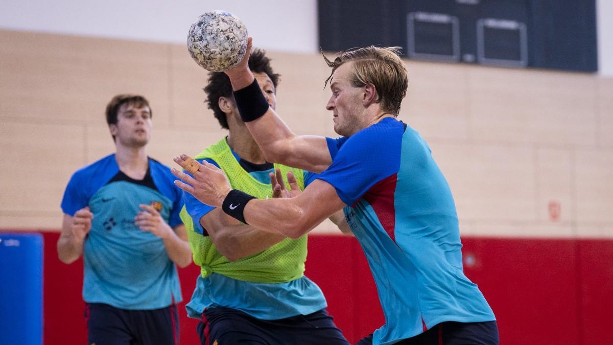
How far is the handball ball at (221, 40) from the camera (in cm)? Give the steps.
Edge pixels: (186, 40), (247, 40)
Actual span ≈ 22.6 cm
Span in pixels = 247 − 186 = 61 px
Focal length ≈ 1460 px
Depth = focal length × actual span / span in pixels = 1460 × 22.6 / 61 = 540.9 cm
